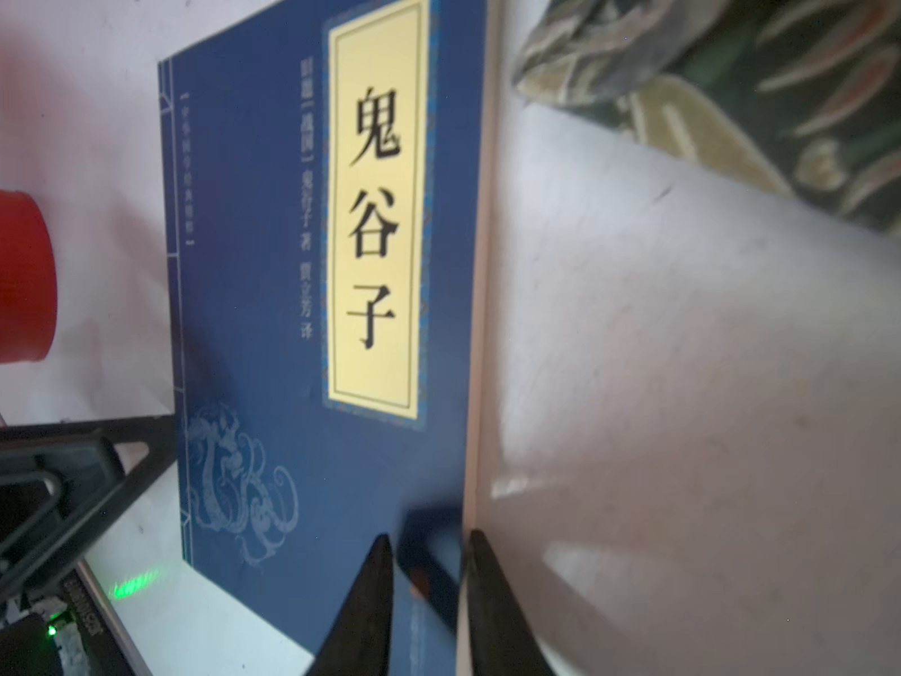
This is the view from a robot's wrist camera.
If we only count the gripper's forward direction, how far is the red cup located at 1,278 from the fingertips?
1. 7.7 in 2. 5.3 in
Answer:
2.
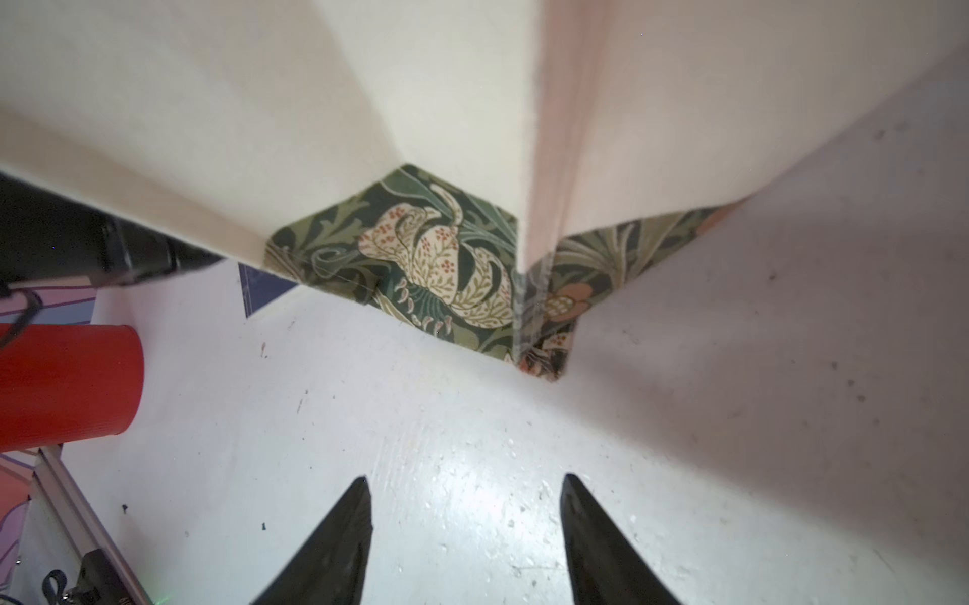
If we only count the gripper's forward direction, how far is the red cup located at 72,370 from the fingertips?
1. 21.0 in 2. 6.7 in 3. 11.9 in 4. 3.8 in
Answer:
2.
